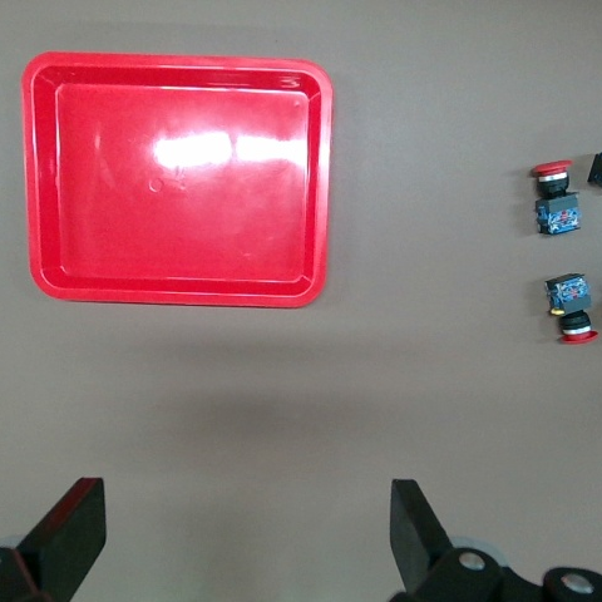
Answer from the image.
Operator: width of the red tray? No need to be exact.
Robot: ~33 cm.
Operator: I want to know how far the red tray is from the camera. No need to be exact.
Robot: ~55 cm.
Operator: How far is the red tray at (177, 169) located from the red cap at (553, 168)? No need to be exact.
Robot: ~42 cm.
